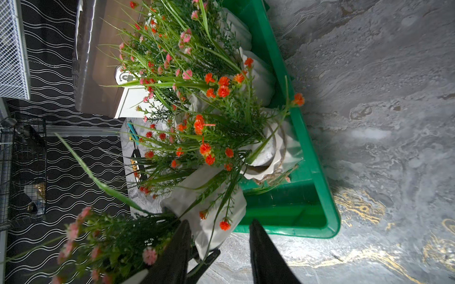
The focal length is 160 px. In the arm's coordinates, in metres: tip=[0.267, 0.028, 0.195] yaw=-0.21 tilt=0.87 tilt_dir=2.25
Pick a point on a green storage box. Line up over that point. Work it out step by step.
Green storage box: at (294, 210)
Spot straight below the gripper: (308, 181)
Offset right in the picture ≈ -0.016 m
Offset up in the picture ≈ -0.039 m
Picture right, in the arm's axes = (cos(yaw), sin(yaw)) = (cos(-0.21), sin(-0.21)) = (0.978, -0.208)
Picture up, in the arm's axes = (-sin(yaw), cos(yaw)) = (0.208, 0.978)
Move = offset right * picture right + offset up * picture up = -0.016 * (0.978, -0.208) + (-0.039) * (0.208, 0.978) = (-0.024, -0.035) m
Goal = tip + move = (0.267, 0.028) + (-0.024, -0.035) = (0.243, -0.007) m
Length of the move = sqrt((-0.024)^2 + (-0.035)^2) = 0.042 m
Lined up already (within 0.02 m)? 0.042 >= 0.02, so no
